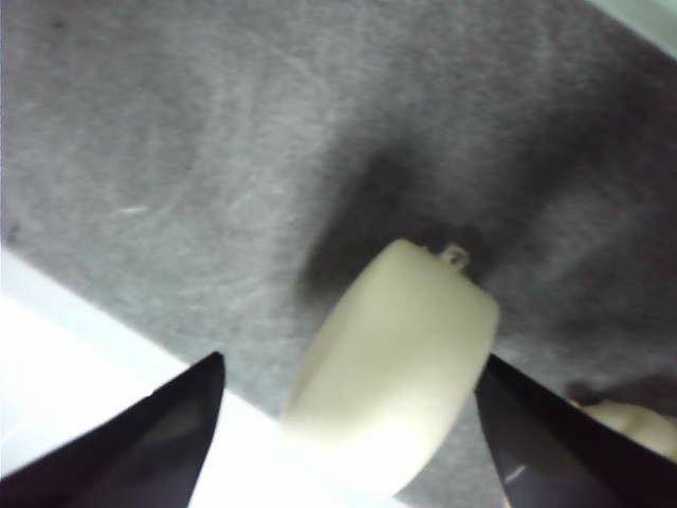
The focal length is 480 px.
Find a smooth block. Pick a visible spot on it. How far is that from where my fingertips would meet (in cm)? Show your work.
Where the fingertips would meet: at (350, 367), depth ≈ 12.3 cm
Smooth block: at (394, 362), depth ≈ 9.8 cm
Forward = object depth − fingertip depth = 9.8 − 12.3 = -2.5 cm
Right of the fingertips ≈ 0.9 cm
Down from the fingertips ≈ -0.7 cm
Total distance = √(forward² + right² + down²) = √((-2.5)² + 0.9² + (-0.7)²) = 2.7 cm
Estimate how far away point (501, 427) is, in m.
0.103
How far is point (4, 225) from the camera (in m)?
0.156
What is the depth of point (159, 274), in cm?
14.9
